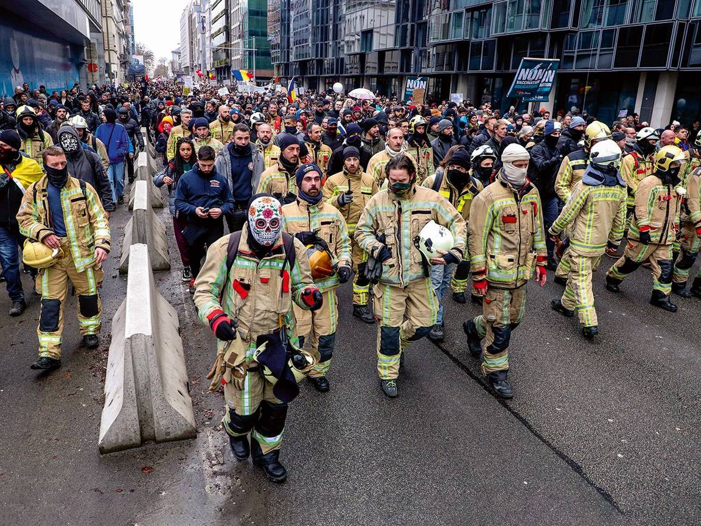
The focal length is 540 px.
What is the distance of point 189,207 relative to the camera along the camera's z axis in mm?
6558

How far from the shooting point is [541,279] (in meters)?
4.95

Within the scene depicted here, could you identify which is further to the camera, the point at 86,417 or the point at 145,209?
the point at 145,209

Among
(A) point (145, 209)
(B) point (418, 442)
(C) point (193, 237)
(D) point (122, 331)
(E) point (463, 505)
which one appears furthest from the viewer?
(A) point (145, 209)

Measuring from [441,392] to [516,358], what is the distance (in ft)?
3.89

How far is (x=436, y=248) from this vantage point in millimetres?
4427

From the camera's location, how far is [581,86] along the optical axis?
2830 centimetres

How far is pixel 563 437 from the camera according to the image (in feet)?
14.4

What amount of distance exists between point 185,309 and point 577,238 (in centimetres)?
486

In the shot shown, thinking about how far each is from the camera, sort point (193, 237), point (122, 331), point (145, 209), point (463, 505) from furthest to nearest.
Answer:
point (145, 209) > point (193, 237) > point (122, 331) > point (463, 505)

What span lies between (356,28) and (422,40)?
1339cm

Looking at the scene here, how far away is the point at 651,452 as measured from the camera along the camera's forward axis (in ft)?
13.9

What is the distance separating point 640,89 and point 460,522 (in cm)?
2688

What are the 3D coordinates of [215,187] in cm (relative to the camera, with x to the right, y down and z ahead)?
(-167, -94, 671)

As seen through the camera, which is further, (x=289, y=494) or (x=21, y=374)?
(x=21, y=374)

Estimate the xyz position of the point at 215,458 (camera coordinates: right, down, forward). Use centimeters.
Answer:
(-101, 146, 404)

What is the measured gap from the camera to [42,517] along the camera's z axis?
11.3 ft

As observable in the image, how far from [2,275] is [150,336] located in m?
4.59

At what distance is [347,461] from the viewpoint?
13.3 ft

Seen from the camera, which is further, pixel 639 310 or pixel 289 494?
pixel 639 310

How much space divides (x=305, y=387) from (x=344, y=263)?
1404mm

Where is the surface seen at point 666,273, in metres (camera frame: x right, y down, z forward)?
(4.17, 0.14, 7.13)

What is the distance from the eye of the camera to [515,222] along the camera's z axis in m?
4.90
